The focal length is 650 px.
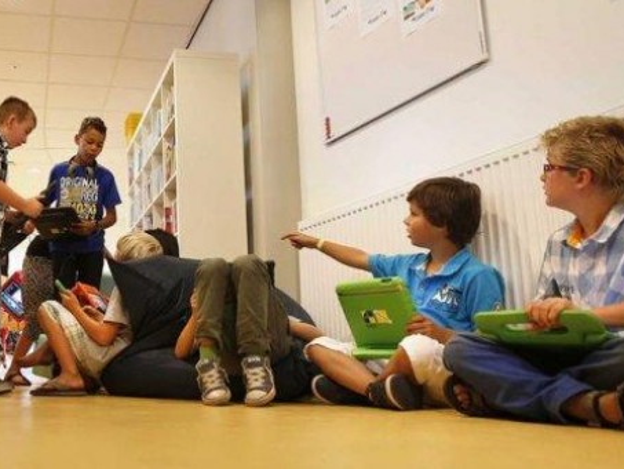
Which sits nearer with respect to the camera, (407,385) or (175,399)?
(407,385)

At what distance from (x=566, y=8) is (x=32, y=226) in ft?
7.69

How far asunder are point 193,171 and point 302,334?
5.70 feet

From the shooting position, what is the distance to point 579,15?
1.84 m

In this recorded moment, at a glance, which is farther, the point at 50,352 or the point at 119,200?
the point at 119,200

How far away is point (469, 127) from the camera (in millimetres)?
2217

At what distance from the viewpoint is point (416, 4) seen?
97.1 inches

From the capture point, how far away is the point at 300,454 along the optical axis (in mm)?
885

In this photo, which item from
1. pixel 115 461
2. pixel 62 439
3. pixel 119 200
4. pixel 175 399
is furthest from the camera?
pixel 119 200

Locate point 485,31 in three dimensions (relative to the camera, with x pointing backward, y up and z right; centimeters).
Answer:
(-215, 66, 56)

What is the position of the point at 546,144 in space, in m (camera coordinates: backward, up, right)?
(-1.57, 0.21, 0.55)

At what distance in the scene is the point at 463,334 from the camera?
1399 millimetres

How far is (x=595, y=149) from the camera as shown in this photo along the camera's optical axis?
57.8 inches

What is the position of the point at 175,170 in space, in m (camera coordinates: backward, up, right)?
(-3.74, 0.37, -0.79)

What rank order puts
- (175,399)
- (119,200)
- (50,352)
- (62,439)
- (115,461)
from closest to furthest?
(115,461)
(62,439)
(175,399)
(50,352)
(119,200)

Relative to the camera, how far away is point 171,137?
4061 millimetres

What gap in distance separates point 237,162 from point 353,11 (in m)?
1.20

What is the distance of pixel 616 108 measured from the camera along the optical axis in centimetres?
164

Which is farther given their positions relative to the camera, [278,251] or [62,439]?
[278,251]

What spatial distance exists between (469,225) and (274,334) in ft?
2.13

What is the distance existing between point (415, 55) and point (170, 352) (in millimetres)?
1402

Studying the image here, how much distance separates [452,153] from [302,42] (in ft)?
4.52

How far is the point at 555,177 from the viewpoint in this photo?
1506 millimetres
